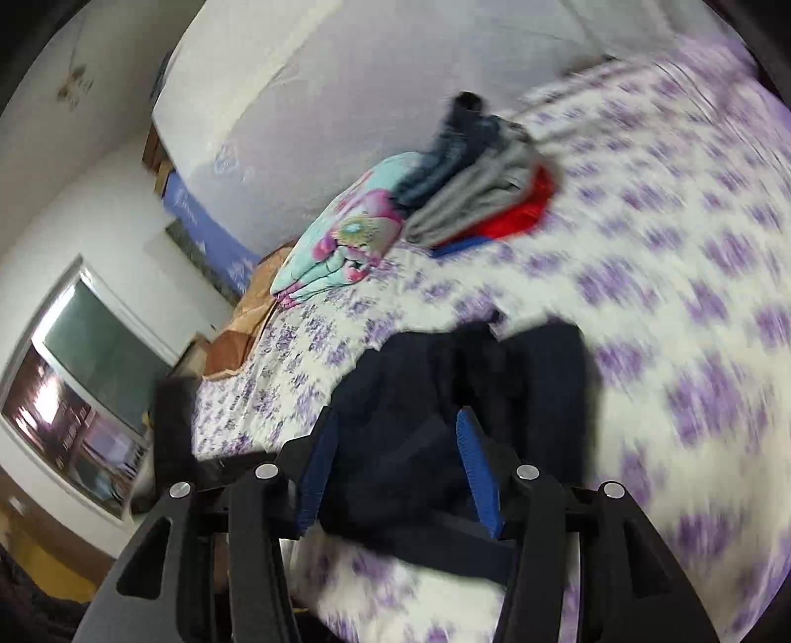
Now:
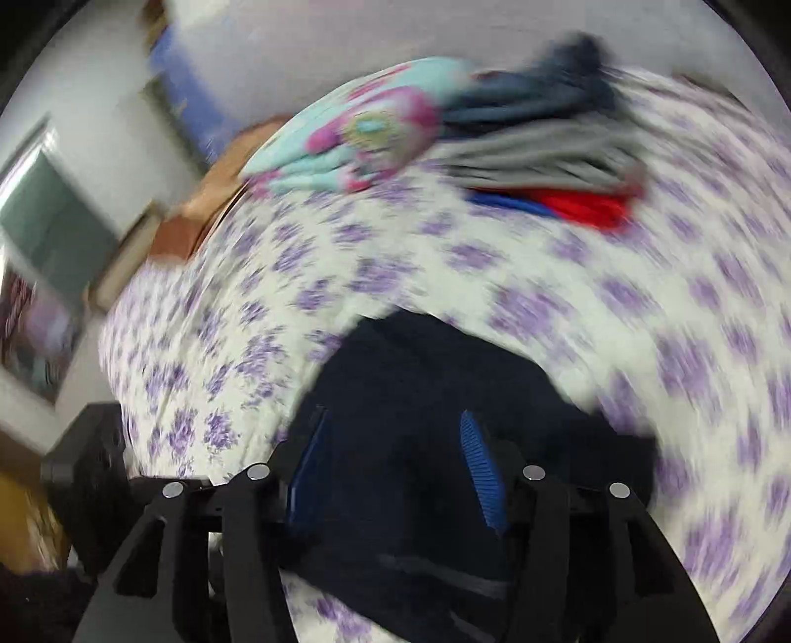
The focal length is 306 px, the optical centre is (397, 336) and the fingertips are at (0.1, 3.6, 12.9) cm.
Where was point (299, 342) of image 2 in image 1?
[332, 384]
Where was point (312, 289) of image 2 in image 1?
[337, 349]
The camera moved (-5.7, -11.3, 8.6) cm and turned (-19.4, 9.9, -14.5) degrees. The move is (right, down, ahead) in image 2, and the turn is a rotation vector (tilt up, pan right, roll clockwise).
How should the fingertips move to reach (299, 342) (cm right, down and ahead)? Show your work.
Match in image 1: (332, 384)
Lens distortion: small
Without the rotation = (332, 384) rotated by (19.4, -9.9, 14.5) degrees = (276, 254)
Shift in y = 254 - 342 = -88 px
Pixels from centre = 254 - 336 = -82 px
Depth = (focal length · move down - pixels from centre · move ahead) / shift = (306 · (-11.3) - (-82) · 8.6) / (-88) = (-3457.8 - (-705.2)) / (-88) = -2752.6 / (-88) = 31.3 cm
Right of the camera ≈ -10.4 cm
Down from the camera ≈ 0.6 cm
From the fingertips = (right, down, depth) - fingertips = (-10.4, 0.6, 31.3) - (0.1, 3.6, 12.9) = (-10.5, -3.0, 18.4) cm
Between the fingers? no
